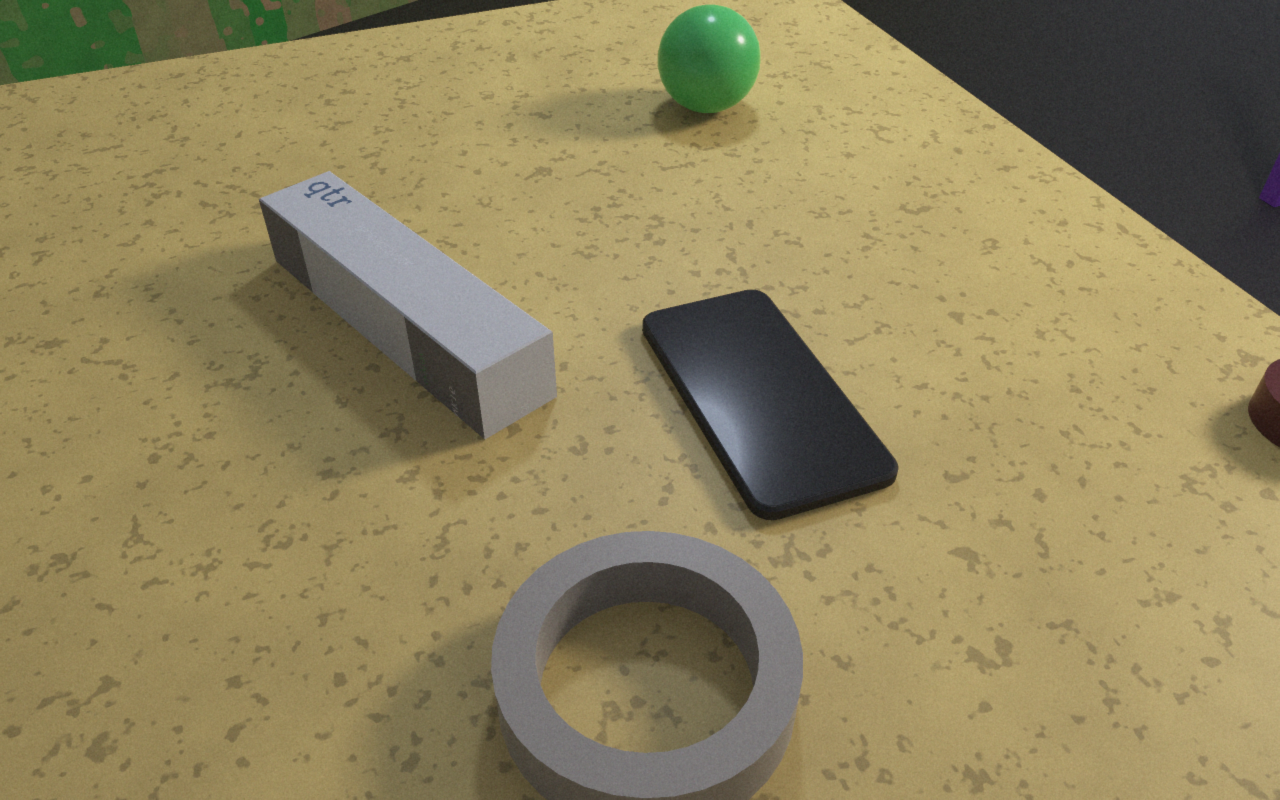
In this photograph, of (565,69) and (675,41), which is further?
(565,69)

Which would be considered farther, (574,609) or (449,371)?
(449,371)

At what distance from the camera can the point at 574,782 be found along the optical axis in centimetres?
32.1

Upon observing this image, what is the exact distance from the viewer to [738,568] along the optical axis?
0.382 m

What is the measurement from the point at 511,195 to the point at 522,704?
35.5 centimetres

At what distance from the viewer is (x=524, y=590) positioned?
0.375 metres

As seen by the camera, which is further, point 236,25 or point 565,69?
point 236,25

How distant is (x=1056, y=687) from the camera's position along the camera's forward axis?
37.3 cm

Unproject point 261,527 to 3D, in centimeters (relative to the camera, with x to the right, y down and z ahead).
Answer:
(-15.5, 5.2, 42.8)

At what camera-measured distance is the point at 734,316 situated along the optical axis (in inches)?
20.41

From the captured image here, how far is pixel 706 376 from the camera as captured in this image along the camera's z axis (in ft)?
1.591

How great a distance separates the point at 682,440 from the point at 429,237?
21.1 centimetres

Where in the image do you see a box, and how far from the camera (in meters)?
(413, 303), 0.473 meters

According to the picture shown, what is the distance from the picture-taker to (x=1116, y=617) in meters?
0.396

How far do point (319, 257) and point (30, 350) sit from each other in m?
0.148

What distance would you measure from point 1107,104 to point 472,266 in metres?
2.546

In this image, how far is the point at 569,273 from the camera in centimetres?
55.9

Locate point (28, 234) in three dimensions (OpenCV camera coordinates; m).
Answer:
(-0.342, -0.093, 0.586)
